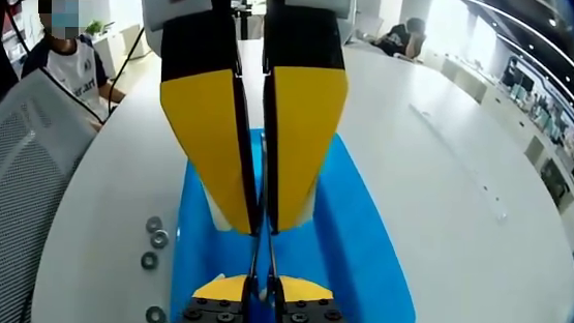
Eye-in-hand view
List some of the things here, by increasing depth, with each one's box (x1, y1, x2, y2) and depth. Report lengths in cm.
metal washer: [141, 252, 158, 270]; 14.6 cm
metal washer: [150, 229, 169, 249]; 16.0 cm
metal washer: [146, 216, 162, 233]; 17.0 cm
white cabinet: [92, 31, 125, 79]; 200.2 cm
white cabinet: [122, 24, 151, 59]; 256.6 cm

